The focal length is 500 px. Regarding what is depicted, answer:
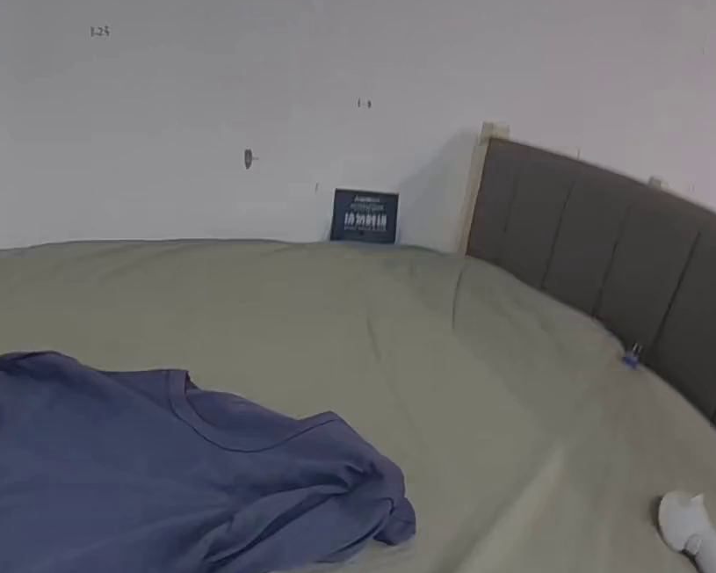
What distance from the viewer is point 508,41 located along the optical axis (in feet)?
4.131

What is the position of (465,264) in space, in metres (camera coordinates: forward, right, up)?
(1.170, 0.252, 0.056)

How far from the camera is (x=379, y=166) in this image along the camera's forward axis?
1.259 metres

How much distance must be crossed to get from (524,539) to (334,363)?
1.055 ft

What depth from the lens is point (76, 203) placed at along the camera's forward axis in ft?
3.236

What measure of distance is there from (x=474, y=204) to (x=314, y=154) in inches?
16.74

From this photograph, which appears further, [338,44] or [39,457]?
[338,44]

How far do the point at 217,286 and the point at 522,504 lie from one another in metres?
0.587

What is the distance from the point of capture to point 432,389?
2.030 ft

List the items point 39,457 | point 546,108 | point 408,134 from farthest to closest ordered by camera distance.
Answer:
point 546,108, point 408,134, point 39,457

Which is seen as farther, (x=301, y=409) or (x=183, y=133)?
(x=183, y=133)

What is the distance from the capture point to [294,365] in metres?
0.615

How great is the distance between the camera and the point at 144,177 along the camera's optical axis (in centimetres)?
103.7

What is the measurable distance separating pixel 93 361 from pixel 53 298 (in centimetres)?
22.1

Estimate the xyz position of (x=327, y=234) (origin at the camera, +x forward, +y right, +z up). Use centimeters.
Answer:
(126.8, -7.5, 13.2)

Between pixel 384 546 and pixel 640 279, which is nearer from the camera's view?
pixel 384 546

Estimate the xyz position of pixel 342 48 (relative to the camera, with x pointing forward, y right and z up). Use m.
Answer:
(1.118, -0.012, 0.561)

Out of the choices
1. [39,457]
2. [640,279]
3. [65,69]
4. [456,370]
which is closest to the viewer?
[39,457]

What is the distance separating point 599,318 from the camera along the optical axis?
89.0 centimetres

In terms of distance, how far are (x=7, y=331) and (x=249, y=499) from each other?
44.6cm

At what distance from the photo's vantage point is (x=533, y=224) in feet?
3.543

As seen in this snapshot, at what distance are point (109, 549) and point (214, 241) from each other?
83.8 centimetres

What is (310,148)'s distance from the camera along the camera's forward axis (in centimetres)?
117.7
